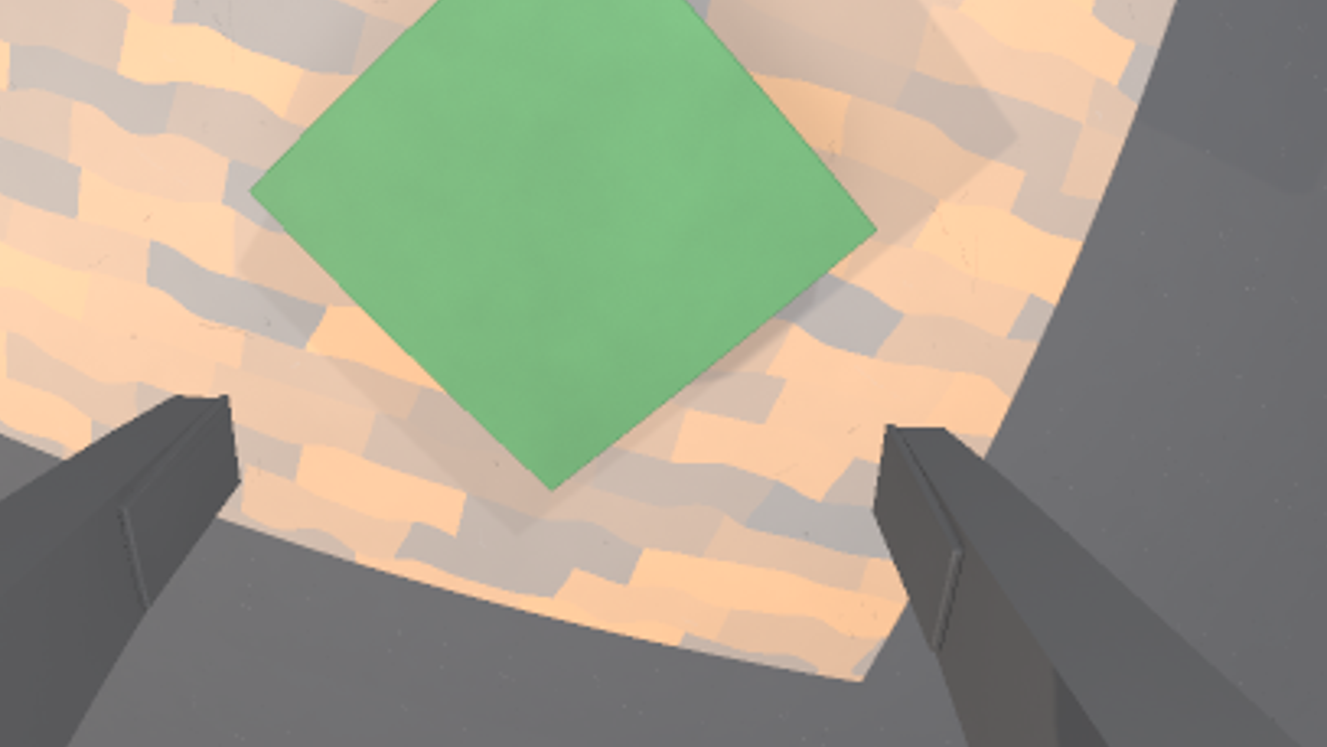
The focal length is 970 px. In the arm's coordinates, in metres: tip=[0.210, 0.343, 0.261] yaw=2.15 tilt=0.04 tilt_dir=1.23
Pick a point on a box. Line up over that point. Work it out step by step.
Box: pixel (562, 190)
Where the gripper would land: (586, 162)
Error right in the image: about -0.008 m
Error up in the image: about -0.010 m
Image right, in the arm's axes = (cos(yaw), sin(yaw)) = (cos(2.15), sin(2.15)) = (-0.547, 0.837)
Image up, in the arm's axes = (-sin(yaw), cos(yaw)) = (-0.837, -0.547)
Move = error right * image right + error up * image up = -0.008 * (-0.547, 0.837) + (-0.010) * (-0.837, -0.547) = (0.013, -0.001) m
Goal = tip + move = (0.210, 0.343) + (0.013, -0.001) = (0.223, 0.342) m
Distance to move = sqrt(0.013^2 + (-0.001)^2) = 0.013 m
Lined up already (within 0.02 m)? 0.013 < 0.02, so yes
